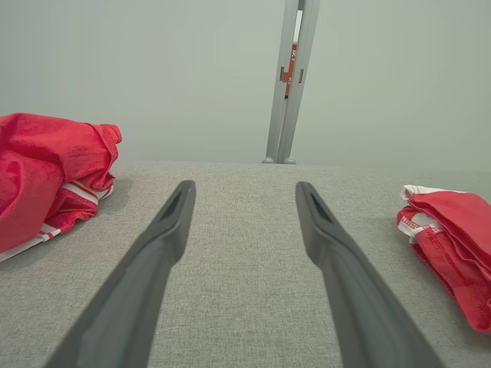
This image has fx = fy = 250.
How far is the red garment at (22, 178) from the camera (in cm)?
24.1
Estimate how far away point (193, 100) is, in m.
0.67
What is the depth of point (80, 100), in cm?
63.9
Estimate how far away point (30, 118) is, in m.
0.24
